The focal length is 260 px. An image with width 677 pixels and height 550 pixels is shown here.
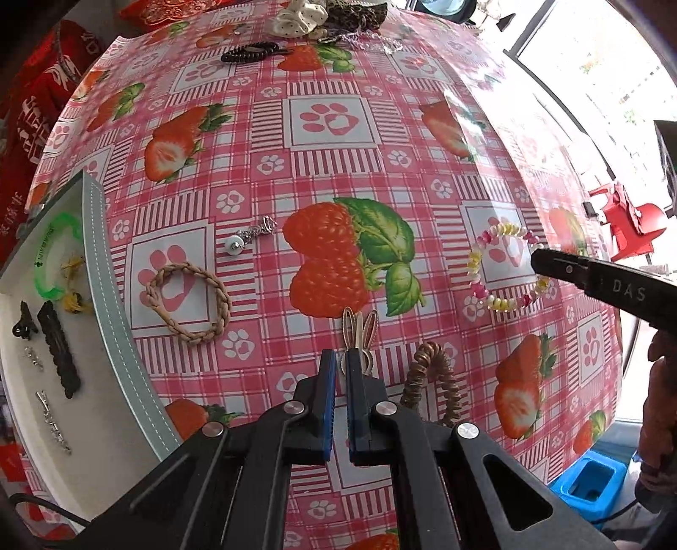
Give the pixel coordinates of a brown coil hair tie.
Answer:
(431, 380)

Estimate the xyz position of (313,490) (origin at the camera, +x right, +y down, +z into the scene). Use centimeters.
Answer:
(-1.8, 13.1, 13.2)

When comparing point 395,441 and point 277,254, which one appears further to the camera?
point 277,254

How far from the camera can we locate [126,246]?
0.467ft

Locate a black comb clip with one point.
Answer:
(59, 351)

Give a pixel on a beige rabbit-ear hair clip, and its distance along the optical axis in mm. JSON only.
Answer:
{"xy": [360, 328], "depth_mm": 154}

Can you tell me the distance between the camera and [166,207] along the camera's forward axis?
15.1 centimetres

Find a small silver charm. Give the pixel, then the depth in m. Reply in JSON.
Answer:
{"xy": [250, 236], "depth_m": 0.156}

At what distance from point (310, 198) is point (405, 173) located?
76 millimetres

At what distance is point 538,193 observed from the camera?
20.3 cm

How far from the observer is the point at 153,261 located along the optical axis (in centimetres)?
14.4

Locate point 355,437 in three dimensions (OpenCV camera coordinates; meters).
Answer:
(0.004, 0.044, 0.068)

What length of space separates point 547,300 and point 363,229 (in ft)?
0.576

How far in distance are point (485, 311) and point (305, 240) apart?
0.442 ft

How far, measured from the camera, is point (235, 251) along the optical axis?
0.148 metres

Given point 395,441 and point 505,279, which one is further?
point 505,279

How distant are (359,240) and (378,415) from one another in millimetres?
115

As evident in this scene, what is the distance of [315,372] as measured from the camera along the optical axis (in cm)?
14.6

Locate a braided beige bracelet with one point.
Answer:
[190, 303]

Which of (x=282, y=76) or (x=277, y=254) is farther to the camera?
(x=282, y=76)

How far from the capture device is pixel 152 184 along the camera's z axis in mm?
153

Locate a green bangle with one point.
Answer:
[50, 262]

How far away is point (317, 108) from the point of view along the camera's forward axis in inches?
7.24
